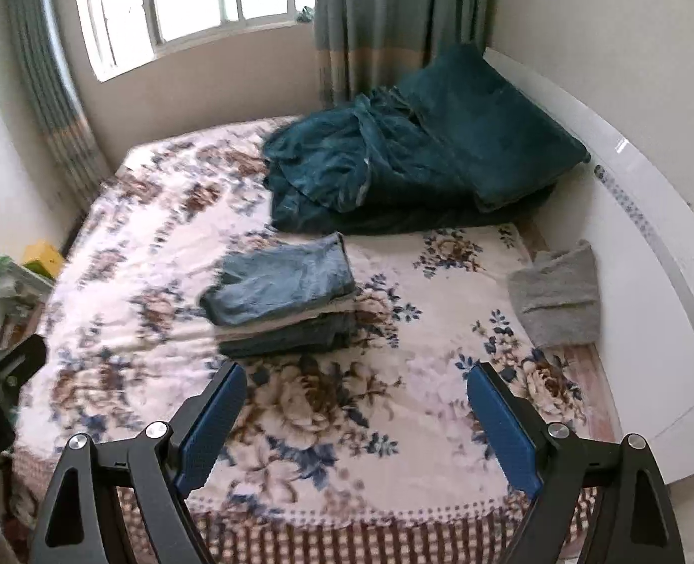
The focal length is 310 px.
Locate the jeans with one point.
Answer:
[283, 282]

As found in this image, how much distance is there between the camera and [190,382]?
68.8cm

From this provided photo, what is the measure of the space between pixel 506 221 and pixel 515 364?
0.551 meters

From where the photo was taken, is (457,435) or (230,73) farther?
(230,73)

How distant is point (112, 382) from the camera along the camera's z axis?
66.3 centimetres

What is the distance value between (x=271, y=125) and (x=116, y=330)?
1216mm

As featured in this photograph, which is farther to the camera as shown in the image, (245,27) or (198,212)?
(245,27)

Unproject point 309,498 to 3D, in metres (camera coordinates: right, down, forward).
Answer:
(-0.083, 0.457, 0.535)

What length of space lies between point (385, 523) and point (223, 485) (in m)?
0.359

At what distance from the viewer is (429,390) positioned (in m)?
0.684

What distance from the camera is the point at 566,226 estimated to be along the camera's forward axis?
87.7 cm

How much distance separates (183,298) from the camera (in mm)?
837

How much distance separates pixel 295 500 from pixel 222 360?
38.9 cm

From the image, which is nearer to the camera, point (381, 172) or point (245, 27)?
point (381, 172)

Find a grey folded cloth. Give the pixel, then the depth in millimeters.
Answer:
(557,294), 735 millimeters

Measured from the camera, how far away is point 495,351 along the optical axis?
737mm

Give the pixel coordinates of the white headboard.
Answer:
(660,242)

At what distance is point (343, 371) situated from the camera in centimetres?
71.7

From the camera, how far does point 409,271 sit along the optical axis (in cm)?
89.4

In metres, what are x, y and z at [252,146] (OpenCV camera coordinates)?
(-0.449, -0.634, 1.311)
